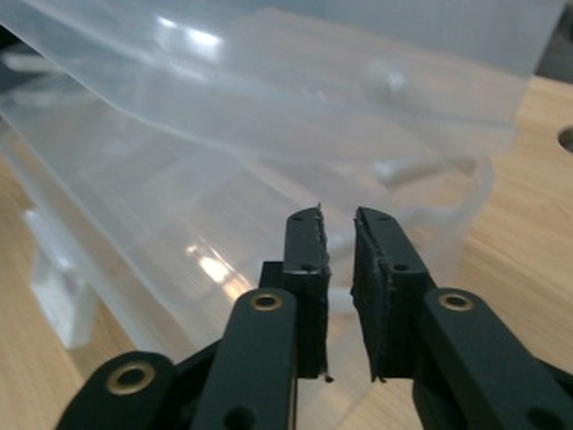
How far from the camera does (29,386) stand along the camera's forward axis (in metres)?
0.27

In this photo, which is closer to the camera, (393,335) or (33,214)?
(393,335)

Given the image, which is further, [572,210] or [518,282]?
[572,210]

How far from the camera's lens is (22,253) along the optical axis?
357mm

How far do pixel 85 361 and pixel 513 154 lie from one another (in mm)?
381

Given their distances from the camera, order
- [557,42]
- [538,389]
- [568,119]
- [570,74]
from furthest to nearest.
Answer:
1. [557,42]
2. [570,74]
3. [568,119]
4. [538,389]

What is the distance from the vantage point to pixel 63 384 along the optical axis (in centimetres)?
26.3

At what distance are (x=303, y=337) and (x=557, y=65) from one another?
5.990ft

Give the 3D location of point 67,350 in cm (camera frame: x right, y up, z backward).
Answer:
(-15.4, -9.5, -28.0)

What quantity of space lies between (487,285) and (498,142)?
16.3 centimetres

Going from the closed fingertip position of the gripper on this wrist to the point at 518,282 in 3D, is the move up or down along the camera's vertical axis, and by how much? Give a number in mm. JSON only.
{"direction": "down", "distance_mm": 39}

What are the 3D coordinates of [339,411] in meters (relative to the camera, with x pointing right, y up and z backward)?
(0.030, -0.113, -0.222)

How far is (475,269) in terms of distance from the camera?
0.879 ft

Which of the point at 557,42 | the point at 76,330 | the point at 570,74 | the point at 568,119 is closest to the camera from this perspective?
the point at 76,330

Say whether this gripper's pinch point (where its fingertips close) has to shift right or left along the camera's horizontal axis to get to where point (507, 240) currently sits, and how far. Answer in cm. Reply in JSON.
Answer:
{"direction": "right", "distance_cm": 14.9}

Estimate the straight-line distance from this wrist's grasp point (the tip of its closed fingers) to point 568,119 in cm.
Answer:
37.1

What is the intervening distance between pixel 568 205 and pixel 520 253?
0.218 feet

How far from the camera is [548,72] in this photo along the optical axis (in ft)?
4.68

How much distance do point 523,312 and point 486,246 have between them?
5.5 centimetres

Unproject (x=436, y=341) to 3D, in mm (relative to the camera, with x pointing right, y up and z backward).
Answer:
(25, -21, -63)

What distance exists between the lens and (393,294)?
2.96 inches

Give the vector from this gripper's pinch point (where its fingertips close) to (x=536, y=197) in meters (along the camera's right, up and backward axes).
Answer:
(0.187, 0.020, -0.191)

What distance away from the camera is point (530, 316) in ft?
0.78

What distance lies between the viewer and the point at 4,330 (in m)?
0.30

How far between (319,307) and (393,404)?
6.90 inches

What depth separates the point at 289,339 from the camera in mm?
61

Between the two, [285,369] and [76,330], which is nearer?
[285,369]
